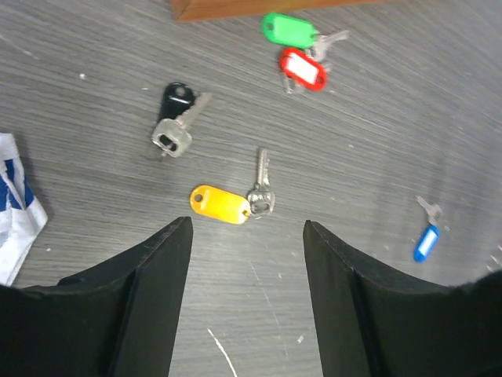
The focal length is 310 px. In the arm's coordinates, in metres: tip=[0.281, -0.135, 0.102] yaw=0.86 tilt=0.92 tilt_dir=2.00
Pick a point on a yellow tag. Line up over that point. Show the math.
Yellow tag: at (212, 202)
Going straight down, the gripper lands at: (191, 205)
Offset right in the picture ≈ 0.015 m
Offset up in the picture ≈ 0.002 m
Picture right, in the arm's axes = (cos(yaw), sin(yaw)) = (cos(0.86), sin(0.86)) = (0.652, 0.758)
Picture up, in the arm's axes = (-sin(yaw), cos(yaw)) = (-0.758, 0.652)
Move = offset right · picture right + offset up · picture up = 0.015 · (0.652, 0.758) + 0.002 · (-0.758, 0.652) = (0.008, 0.013) m
New position = tip + move = (0.281, -0.135) + (0.008, 0.013) = (0.289, -0.122) m
Length of the move = √(0.008² + 0.013²) = 0.015 m
Lined up to begin with (within 0.02 m)? 0.015 < 0.02, so yes
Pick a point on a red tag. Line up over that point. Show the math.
Red tag: at (299, 67)
Going straight down, the gripper lands at: (191, 205)
Offset right in the picture ≈ 0.088 m
Offset up in the picture ≈ 0.110 m
Picture right, in the arm's axes = (cos(yaw), sin(yaw)) = (cos(0.86), sin(0.86)) = (0.652, 0.758)
Picture up, in the arm's axes = (-sin(yaw), cos(yaw)) = (-0.758, 0.652)
Move = offset right · picture right + offset up · picture up = 0.088 · (0.652, 0.758) + 0.110 · (-0.758, 0.652) = (-0.026, 0.138) m
New position = tip + move = (0.281, -0.135) + (-0.026, 0.138) = (0.255, 0.003) m
Length of the move = √((-0.026)² + 0.138²) = 0.140 m
Lined up to begin with (within 0.02 m)? 0.140 ≥ 0.02, so no
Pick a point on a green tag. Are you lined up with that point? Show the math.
Green tag: at (281, 29)
Going straight down, the gripper lands at: (191, 205)
Offset right in the picture ≈ 0.070 m
Offset up in the picture ≈ 0.137 m
Picture right, in the arm's axes = (cos(yaw), sin(yaw)) = (cos(0.86), sin(0.86)) = (0.652, 0.758)
Picture up, in the arm's axes = (-sin(yaw), cos(yaw)) = (-0.758, 0.652)
Move = offset right · picture right + offset up · picture up = 0.070 · (0.652, 0.758) + 0.137 · (-0.758, 0.652) = (-0.058, 0.142) m
New position = tip + move = (0.281, -0.135) + (-0.058, 0.142) = (0.223, 0.007) m
Length of the move = √((-0.058)² + 0.142²) = 0.153 m
Lined up (within 0.02 m)? 0.153 ≥ 0.02, so no
